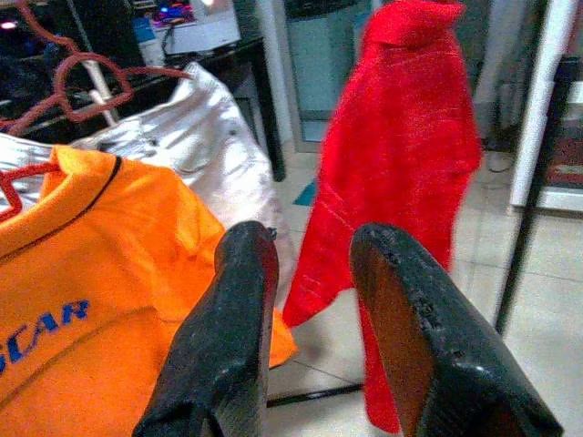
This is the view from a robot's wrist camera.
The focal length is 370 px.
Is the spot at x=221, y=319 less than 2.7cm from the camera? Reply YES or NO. NO
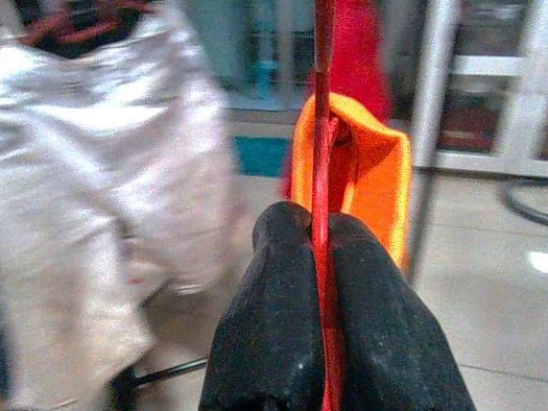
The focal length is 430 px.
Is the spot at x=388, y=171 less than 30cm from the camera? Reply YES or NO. YES
